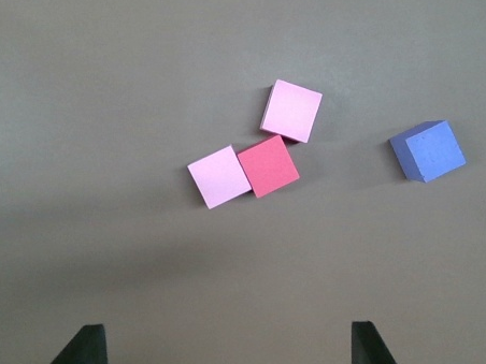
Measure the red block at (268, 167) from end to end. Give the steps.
True size ≈ 6.2 cm
Edges: (257, 142), (278, 188)
Size in pixels = √((278 - 257)² + (188 - 142)²) = 51 px
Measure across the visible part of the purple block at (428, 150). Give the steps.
True size ≈ 7.7 cm
Edges: (400, 164), (456, 137)
Size in pixels = √((456 - 400)² + (164 - 137)²) = 62 px
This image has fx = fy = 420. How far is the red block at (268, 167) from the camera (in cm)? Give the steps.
Distance from the camera = focal length × true size / size in pixels = 420 × 6.2 / 51 = 51.1 cm
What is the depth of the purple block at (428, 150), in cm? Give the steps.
Distance from the camera = focal length × true size / size in pixels = 420 × 7.7 / 62 = 52.2 cm
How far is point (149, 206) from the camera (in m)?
0.571
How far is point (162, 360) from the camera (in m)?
0.594
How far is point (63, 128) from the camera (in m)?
0.556
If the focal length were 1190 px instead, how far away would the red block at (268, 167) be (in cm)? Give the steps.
Distance from the camera = focal length × true size / size in pixels = 1190 × 6.2 / 51 = 144.7 cm
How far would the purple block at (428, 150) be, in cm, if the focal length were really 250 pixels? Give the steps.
Distance from the camera = focal length × true size / size in pixels = 250 × 7.7 / 62 = 31.0 cm
